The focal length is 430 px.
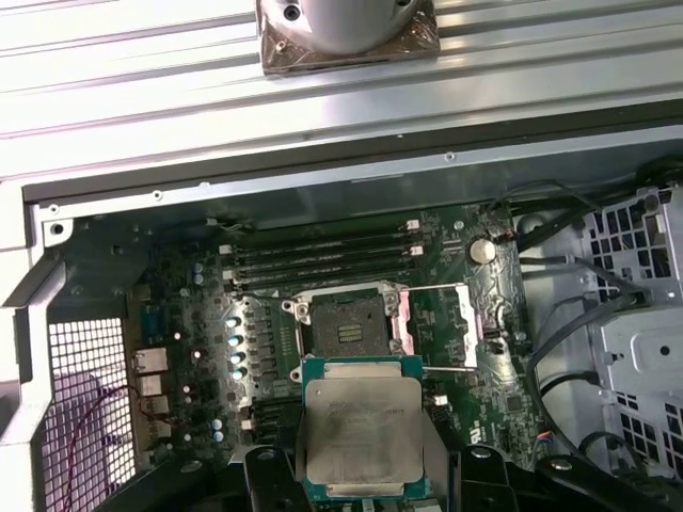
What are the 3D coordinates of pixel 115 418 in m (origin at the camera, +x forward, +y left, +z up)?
(0.282, 0.150, -0.106)

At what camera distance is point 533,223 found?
35.7 cm

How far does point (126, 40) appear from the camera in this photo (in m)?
0.383

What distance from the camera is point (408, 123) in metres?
0.369

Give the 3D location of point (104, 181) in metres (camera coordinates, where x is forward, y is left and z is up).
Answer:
(0.199, 0.111, 0.037)

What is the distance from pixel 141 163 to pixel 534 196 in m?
0.338

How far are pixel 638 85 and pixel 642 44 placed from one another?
4.1cm

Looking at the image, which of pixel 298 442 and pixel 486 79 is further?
pixel 486 79

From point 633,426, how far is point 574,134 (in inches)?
9.84

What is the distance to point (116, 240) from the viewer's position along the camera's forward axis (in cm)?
26.0

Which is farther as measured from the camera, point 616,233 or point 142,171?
point 616,233

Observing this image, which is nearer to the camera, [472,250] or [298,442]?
[298,442]

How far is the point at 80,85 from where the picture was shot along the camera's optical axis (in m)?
0.377

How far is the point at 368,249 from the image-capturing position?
13.44 inches

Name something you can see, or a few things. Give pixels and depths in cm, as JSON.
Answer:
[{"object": "cpu cover", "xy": [444, 325], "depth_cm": 33.7}]

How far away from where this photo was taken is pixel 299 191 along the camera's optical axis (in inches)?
10.00

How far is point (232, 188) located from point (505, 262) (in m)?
0.235

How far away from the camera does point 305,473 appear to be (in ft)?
0.505
